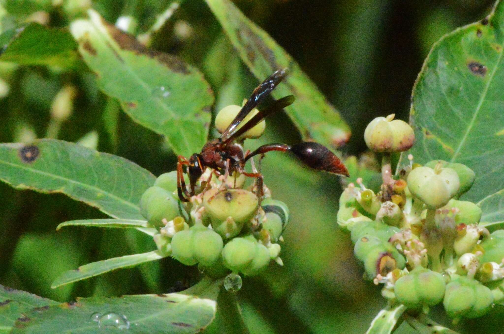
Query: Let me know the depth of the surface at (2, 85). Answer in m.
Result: Maybe 0.114 m.
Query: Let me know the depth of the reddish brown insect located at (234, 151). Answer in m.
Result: Maybe 0.101 m.
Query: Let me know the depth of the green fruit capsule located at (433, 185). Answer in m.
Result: Maybe 0.086 m.
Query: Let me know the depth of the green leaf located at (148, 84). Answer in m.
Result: Maybe 0.112 m.
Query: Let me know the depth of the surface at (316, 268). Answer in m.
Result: Maybe 0.135 m.
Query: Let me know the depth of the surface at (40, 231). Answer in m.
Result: Maybe 0.112 m.
